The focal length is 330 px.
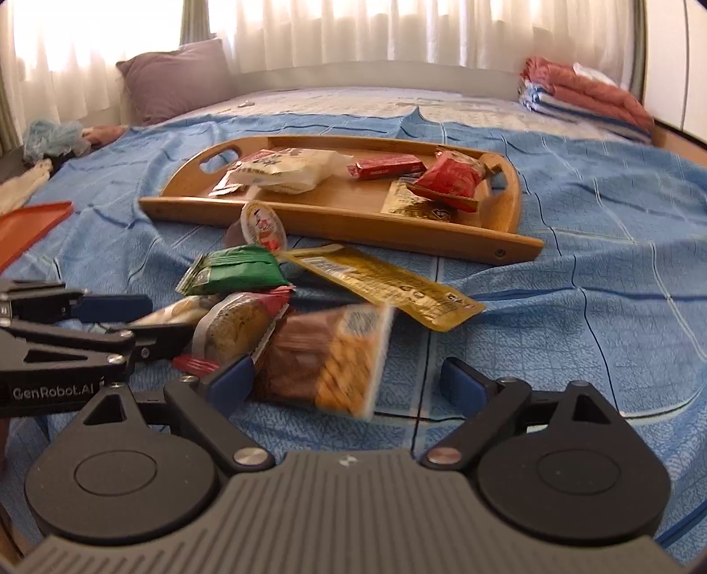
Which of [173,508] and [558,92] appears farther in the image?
[558,92]

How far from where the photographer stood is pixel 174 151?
528 mm

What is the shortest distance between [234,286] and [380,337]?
0.09 meters

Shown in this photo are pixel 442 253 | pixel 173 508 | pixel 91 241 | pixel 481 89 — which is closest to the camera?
pixel 173 508

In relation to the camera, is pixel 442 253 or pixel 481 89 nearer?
pixel 442 253

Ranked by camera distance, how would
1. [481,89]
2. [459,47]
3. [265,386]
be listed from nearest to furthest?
1. [265,386]
2. [459,47]
3. [481,89]

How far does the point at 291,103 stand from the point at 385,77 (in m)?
0.64

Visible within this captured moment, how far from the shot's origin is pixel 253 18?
127.5 centimetres

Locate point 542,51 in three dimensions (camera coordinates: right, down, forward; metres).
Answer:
(0.897, -1.107, 1.073)

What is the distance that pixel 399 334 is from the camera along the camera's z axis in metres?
0.17

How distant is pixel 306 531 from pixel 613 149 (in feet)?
2.88

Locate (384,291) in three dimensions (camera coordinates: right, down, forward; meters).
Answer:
(0.018, 0.003, 0.188)

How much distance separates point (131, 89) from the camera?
1.03 meters

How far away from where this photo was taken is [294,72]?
145.1 cm

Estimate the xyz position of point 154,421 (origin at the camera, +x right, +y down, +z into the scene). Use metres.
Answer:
(-0.055, 0.037, 0.074)

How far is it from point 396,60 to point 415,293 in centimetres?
155.1

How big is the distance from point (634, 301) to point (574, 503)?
0.23 m

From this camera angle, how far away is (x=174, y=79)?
1.15 metres

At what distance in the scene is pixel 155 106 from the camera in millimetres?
1125

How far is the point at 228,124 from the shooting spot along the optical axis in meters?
0.70

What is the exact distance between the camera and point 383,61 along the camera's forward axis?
4.345ft

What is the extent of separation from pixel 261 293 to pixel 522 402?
13.7 centimetres

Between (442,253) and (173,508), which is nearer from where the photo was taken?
(173,508)
